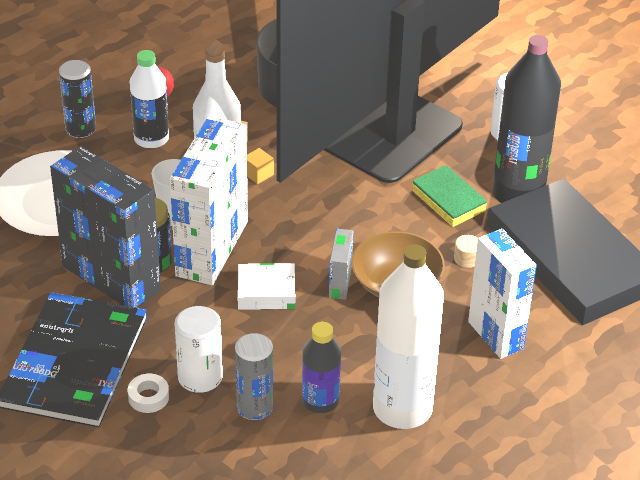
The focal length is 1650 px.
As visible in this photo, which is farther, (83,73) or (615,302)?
(83,73)

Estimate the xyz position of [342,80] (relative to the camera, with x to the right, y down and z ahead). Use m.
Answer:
(0.036, -0.255, 2.634)

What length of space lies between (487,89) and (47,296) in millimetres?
902

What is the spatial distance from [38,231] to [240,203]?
0.328 meters

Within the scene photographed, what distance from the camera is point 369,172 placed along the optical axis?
2.778 meters

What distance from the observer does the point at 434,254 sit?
2.594 m

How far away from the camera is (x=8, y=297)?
2.558m

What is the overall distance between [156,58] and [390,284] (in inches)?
37.74

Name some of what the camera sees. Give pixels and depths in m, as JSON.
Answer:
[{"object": "monitor", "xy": [362, 73], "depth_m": 2.675}]

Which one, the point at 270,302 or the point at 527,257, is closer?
the point at 527,257

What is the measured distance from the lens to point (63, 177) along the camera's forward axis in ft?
8.065

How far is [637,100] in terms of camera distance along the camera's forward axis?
2.946 metres

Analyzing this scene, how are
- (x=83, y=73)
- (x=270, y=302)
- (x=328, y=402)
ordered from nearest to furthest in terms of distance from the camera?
(x=328, y=402) < (x=270, y=302) < (x=83, y=73)

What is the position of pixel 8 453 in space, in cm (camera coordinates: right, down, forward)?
(-44.1, 30.2, 233.3)

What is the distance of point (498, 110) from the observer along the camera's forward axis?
9.222 feet

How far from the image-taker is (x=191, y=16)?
3108 millimetres

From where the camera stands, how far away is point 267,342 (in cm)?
231.5

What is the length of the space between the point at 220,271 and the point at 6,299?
335 mm
